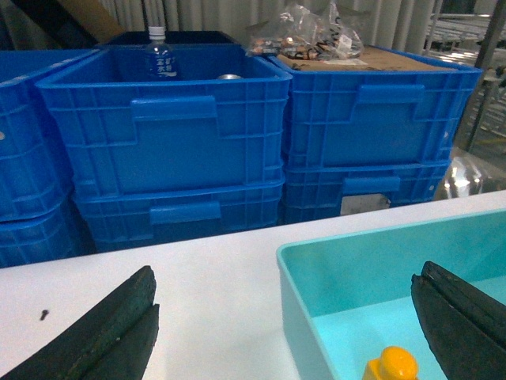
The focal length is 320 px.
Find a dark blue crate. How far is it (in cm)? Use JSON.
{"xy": [125, 222], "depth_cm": 48.6}
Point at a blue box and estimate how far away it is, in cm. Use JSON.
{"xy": [349, 309], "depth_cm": 35.2}
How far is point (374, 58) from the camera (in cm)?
70.5
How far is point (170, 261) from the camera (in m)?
0.43
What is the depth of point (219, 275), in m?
0.41
